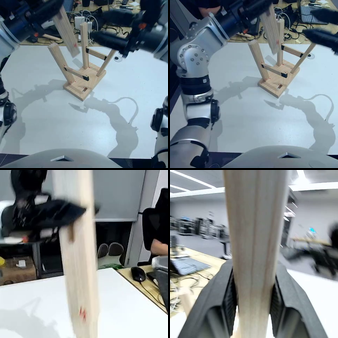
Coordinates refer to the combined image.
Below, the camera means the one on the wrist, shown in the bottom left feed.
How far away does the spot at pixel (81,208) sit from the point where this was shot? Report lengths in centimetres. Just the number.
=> 19.1
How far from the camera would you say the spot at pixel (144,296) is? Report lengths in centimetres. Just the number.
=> 62.7
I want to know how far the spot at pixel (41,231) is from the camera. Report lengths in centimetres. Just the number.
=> 23.4
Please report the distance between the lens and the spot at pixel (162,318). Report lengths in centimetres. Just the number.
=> 53.3
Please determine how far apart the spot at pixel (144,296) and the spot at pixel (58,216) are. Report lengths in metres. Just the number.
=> 0.540
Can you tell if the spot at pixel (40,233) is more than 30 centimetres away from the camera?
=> nope
